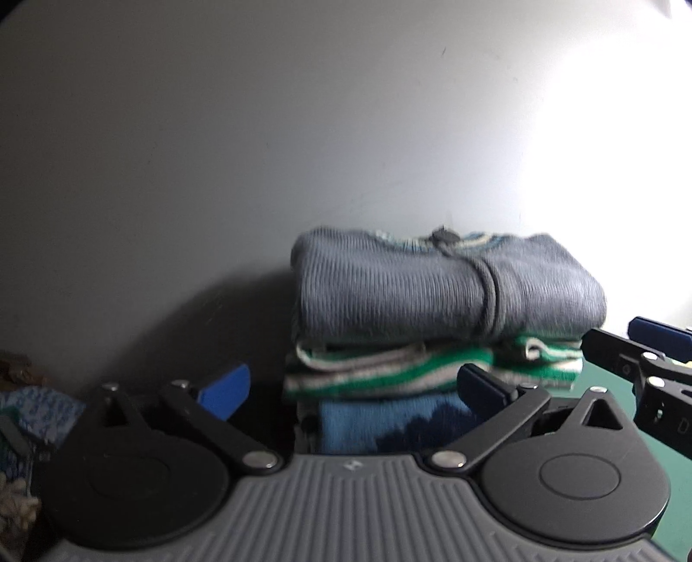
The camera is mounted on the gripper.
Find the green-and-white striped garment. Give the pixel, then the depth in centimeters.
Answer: 389,372, 19 centimetres
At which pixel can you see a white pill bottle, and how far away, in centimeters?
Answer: I can't find the white pill bottle in this picture.
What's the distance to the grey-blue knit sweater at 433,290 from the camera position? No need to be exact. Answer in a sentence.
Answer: The camera's distance to the grey-blue knit sweater at 433,290 comes out to 18 centimetres.
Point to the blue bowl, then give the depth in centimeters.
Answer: This image doesn't seem to have a blue bowl in it.
